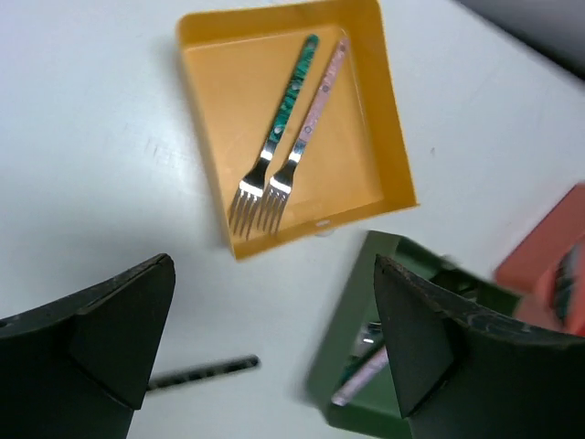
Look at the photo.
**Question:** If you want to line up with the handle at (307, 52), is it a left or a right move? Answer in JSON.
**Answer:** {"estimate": "right"}

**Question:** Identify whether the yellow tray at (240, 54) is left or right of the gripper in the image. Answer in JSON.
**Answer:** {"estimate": "left"}

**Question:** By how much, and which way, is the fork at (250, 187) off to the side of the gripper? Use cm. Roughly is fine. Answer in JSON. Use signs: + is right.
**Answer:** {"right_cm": -3}

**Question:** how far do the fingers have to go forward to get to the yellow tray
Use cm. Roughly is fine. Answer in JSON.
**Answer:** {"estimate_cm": 26}

